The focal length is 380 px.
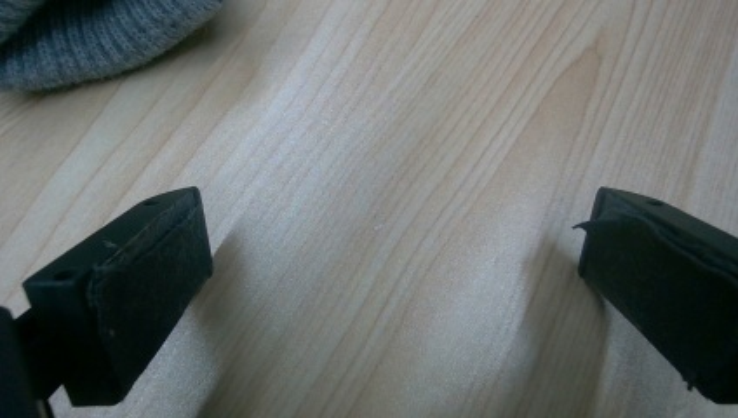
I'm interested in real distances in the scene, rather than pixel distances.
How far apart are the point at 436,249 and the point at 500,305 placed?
20 mm

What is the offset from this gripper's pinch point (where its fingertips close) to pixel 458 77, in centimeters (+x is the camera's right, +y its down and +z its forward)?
(1.8, -4.8, 0.6)

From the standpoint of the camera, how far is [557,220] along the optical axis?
100 millimetres

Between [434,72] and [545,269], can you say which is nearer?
[545,269]

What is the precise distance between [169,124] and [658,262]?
124 millimetres

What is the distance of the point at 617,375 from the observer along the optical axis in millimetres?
85

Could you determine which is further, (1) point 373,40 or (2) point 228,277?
(1) point 373,40

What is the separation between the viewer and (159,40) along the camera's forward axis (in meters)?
0.110

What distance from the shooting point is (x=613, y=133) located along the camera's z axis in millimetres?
111

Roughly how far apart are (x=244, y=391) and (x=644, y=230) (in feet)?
0.287

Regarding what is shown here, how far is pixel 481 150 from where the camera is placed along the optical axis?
0.355 feet

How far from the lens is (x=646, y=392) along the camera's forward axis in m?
0.083

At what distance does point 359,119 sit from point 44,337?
0.282ft

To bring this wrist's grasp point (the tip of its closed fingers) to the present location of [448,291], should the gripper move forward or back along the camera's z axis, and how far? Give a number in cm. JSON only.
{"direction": "back", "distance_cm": 2.0}

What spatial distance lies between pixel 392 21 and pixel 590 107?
0.228ft

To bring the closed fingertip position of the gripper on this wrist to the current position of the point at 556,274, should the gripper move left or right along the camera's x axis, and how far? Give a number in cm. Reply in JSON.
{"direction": "right", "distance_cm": 3.7}

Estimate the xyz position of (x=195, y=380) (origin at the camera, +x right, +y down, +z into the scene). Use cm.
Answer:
(-3.8, 3.9, 8.4)

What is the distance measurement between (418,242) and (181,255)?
55 millimetres

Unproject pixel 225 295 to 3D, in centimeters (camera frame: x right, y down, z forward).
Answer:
(-3.4, 2.1, 9.1)

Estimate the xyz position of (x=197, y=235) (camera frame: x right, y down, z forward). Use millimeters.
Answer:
(-35, 6, 78)

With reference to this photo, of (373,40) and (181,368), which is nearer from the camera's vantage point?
(181,368)

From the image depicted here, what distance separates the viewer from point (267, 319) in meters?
0.089

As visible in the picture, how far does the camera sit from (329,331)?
8.8 cm

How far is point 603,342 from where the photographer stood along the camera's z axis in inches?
3.46

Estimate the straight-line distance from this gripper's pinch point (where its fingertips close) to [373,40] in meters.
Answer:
0.064
